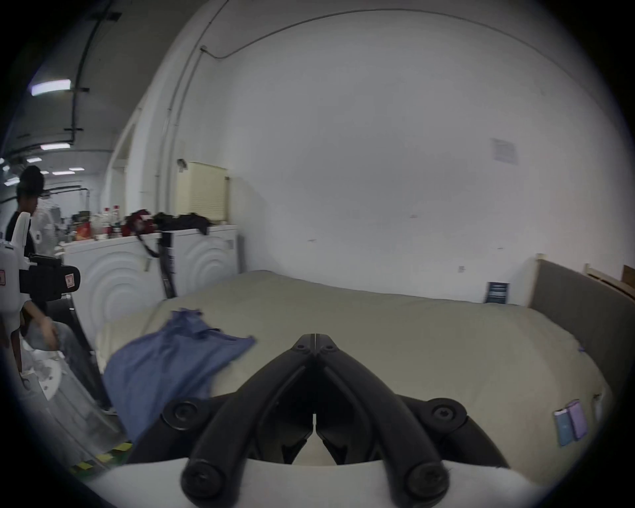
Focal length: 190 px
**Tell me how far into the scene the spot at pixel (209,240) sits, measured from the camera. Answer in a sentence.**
From the viewpoint of this photo, the spot at pixel (209,240) is 43.4 in away.

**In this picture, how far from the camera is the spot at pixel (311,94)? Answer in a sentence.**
Relative to the camera, the spot at pixel (311,94) sits at a depth of 42.1 in.

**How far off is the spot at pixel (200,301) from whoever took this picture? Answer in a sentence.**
Relative to the camera, the spot at pixel (200,301) sits at a depth of 30.5 in.

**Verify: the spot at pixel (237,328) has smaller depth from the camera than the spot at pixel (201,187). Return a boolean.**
True

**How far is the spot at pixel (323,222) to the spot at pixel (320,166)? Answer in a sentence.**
Going straight from the spot at pixel (323,222) to the spot at pixel (320,166) covers 14.7 in.

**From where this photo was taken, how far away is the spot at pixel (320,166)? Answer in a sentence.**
Relative to the camera, the spot at pixel (320,166) sits at a depth of 45.2 in.

